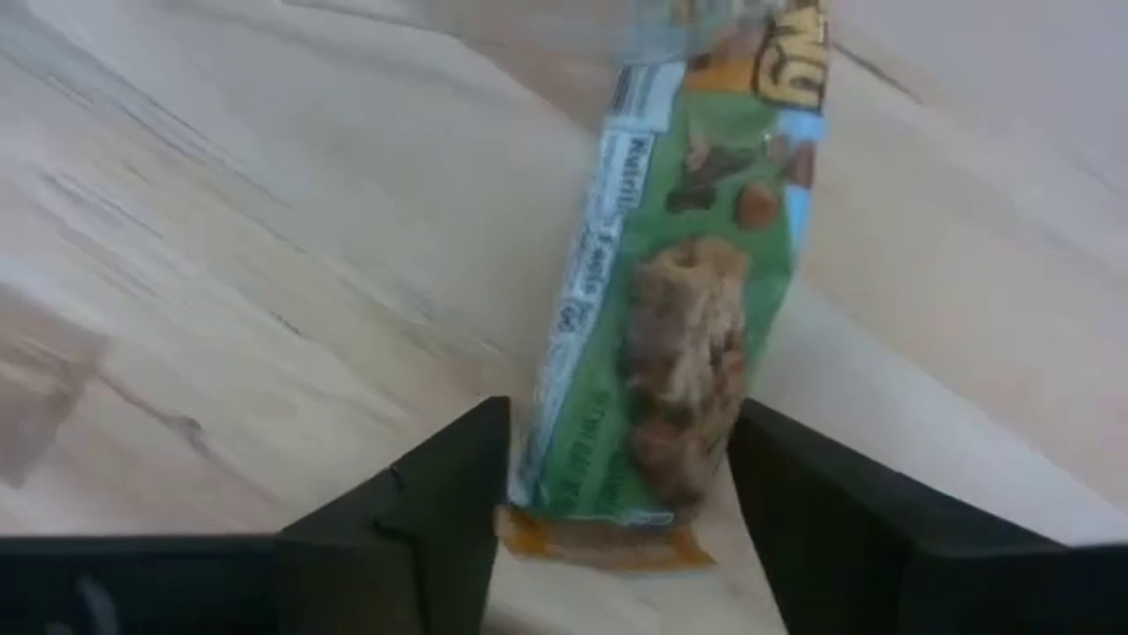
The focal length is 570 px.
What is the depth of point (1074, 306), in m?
0.107
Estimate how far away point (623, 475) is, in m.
0.090
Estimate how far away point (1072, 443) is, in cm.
10.9
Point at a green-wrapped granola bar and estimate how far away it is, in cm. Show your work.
Position in the image: (679, 336)
Edges: (573, 251), (779, 305)
Apparent size = √((779 − 573)² + (305 − 251)²) = 213 px
Physical size ≈ 3.3 cm
Depth = focal length × physical size ÷ apparent size = 570 × 3.3 ÷ 213 = 8.8 cm
